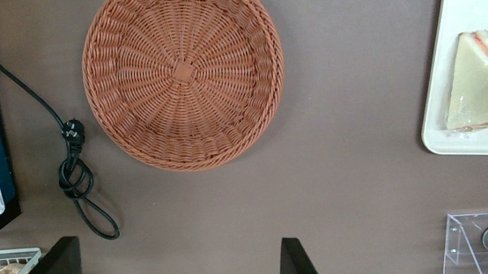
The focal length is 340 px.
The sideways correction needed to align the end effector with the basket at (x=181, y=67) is 27 millimetres to the left.
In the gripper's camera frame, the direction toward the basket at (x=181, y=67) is up.
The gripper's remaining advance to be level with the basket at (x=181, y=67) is 383 millimetres.
